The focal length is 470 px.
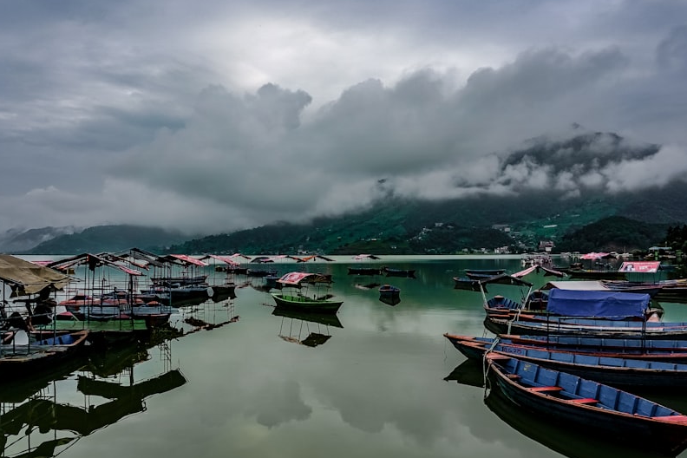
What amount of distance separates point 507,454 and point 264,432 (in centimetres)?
608

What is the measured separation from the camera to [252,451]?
36.7 ft

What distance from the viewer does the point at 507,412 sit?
545 inches

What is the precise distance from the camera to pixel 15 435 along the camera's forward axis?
12.7m

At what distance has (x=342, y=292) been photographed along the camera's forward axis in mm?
52523

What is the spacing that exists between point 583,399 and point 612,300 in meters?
9.69

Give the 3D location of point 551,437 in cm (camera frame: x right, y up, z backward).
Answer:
(530, -534, -1191)

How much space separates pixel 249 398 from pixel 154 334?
47.8 feet

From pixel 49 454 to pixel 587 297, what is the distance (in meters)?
20.4

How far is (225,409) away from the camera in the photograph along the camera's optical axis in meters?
14.1

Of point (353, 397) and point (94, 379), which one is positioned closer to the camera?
point (353, 397)

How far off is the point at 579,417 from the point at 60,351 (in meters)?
18.4

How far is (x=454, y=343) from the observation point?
19.4 metres

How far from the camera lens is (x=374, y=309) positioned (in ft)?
124

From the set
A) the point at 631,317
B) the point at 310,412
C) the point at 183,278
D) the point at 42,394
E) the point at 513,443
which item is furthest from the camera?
the point at 183,278

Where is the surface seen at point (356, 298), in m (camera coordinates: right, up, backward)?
(1.24, -6.85, -45.74)

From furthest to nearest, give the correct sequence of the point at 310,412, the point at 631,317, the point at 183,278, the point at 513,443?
1. the point at 183,278
2. the point at 631,317
3. the point at 310,412
4. the point at 513,443

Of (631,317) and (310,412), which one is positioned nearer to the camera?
(310,412)

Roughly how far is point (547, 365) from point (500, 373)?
106 inches

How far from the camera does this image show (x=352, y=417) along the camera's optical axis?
13410 mm

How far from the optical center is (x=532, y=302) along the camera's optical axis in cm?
3753

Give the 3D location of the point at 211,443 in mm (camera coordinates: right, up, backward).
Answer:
(-3266, -5332, -11633)

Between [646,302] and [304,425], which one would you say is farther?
[646,302]
